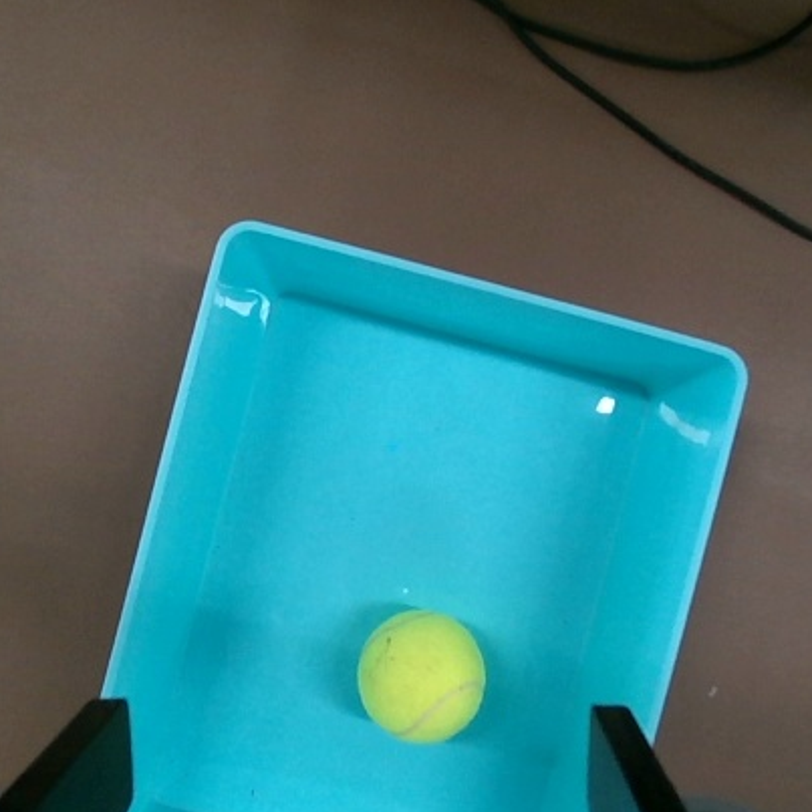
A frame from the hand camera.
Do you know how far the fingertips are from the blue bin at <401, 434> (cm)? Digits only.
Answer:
28.2
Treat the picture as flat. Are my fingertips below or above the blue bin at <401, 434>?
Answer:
below
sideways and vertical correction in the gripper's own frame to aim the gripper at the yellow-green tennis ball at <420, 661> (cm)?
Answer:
right by 1.4, down by 7.5
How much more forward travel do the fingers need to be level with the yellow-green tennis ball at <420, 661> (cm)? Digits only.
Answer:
21.0
